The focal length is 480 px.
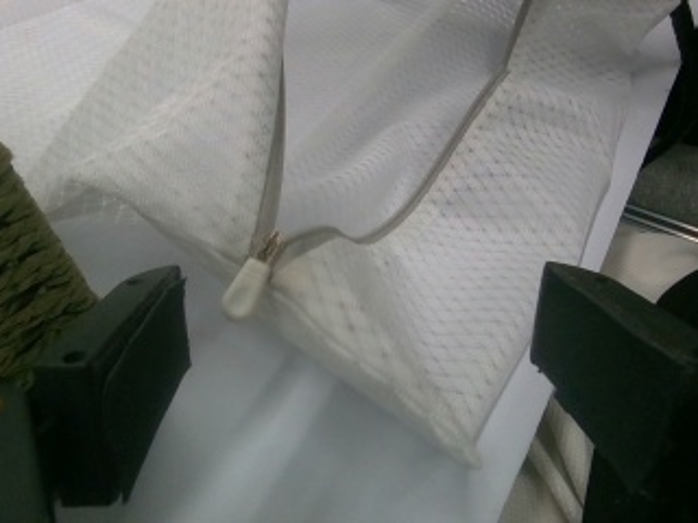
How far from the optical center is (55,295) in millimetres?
103

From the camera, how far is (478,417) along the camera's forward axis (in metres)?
0.167

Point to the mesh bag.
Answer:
(463, 229)

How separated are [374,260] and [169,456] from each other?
109mm

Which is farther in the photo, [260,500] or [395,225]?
[395,225]

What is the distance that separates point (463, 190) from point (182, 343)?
18.5 centimetres

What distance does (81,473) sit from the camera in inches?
2.47

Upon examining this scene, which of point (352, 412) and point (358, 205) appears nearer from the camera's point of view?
point (352, 412)

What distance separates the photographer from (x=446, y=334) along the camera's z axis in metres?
0.189

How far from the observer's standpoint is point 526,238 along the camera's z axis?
0.227 m

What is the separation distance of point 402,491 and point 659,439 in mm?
99

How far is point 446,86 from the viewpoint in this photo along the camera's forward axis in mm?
313

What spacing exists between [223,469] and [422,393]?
0.071 meters

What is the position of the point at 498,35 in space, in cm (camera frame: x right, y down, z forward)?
(10.8, -16.4, 35.0)

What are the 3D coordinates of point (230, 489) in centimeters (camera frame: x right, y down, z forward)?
(-3.8, 7.2, 14.7)

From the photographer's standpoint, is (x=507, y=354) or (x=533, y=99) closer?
(x=507, y=354)

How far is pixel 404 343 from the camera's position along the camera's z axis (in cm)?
17.8

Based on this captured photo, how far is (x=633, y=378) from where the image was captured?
0.072m
